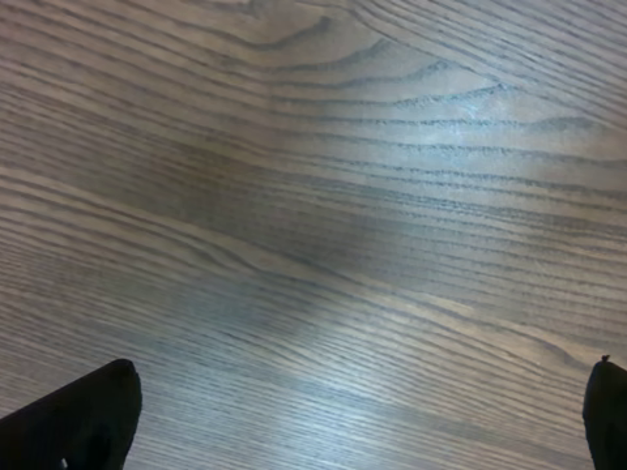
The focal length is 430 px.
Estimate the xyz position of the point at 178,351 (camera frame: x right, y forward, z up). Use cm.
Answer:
(-7.7, 25.2, -6.7)

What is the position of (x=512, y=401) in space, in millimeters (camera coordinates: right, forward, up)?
(123, 249, -103)

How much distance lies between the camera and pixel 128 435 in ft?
0.315

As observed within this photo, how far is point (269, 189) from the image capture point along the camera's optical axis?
227mm

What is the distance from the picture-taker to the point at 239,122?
22.0 cm

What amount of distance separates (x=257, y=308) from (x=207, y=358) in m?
0.043

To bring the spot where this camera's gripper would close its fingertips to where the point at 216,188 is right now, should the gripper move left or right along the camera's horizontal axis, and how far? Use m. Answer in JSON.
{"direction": "left", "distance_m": 0.059}

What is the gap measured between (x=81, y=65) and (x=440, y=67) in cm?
17.7

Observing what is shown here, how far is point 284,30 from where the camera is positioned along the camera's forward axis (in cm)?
20.9

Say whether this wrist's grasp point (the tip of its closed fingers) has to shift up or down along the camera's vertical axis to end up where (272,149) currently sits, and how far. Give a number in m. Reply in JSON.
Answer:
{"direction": "up", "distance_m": 0.078}

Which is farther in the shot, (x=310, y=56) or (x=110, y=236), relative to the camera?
(x=110, y=236)

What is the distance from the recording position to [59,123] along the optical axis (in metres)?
0.226

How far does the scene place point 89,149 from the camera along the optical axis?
0.228m

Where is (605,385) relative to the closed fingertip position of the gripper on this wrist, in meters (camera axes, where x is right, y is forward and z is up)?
(0.049, -0.017, 0.004)

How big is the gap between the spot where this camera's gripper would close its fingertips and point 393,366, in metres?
0.163

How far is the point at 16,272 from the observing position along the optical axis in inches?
9.66

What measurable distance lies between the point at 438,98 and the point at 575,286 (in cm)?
13.4

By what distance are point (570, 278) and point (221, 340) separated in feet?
0.668

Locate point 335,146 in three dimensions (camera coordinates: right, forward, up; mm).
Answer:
(12, 220, 46)

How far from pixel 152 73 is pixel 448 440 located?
0.268 metres

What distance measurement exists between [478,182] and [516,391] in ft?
0.433

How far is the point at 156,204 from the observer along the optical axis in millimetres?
232

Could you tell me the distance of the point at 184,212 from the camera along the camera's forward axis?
0.233 metres

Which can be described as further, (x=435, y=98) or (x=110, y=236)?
(x=110, y=236)
